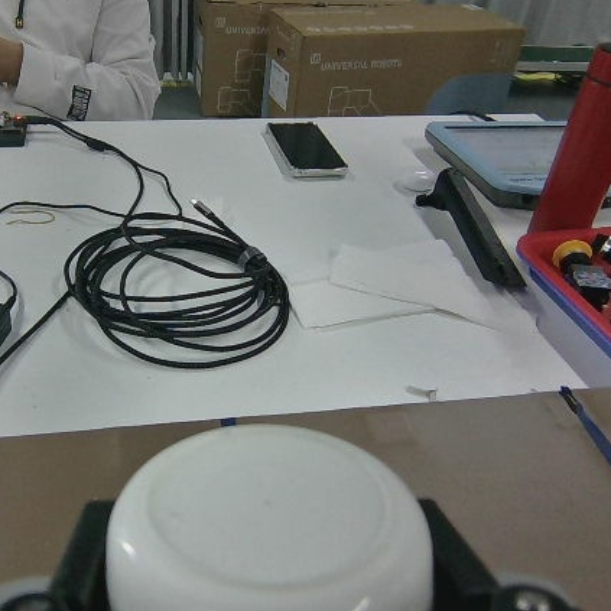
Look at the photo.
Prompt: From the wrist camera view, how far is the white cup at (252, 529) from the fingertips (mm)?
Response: 42 millimeters.

